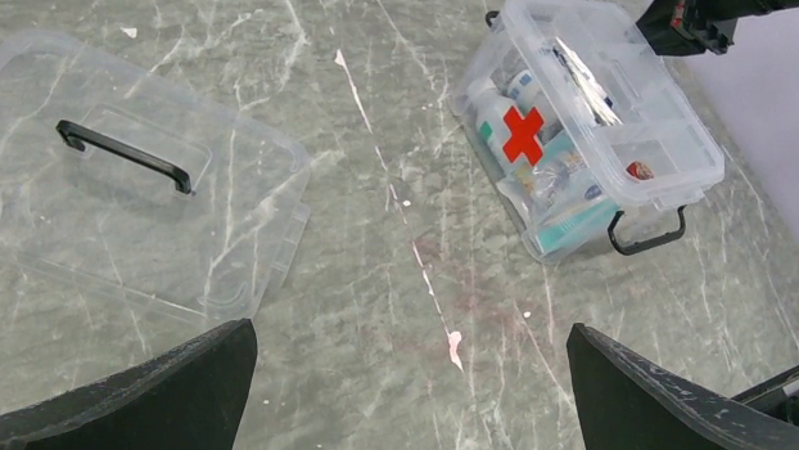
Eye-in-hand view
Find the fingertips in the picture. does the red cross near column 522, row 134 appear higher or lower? higher
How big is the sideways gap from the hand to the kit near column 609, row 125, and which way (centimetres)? 14.9 to the right
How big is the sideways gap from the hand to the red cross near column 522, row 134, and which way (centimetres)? 8.3 to the right
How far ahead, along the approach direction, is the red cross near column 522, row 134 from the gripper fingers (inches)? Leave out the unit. 13.0
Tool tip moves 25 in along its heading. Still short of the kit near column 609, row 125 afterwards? no
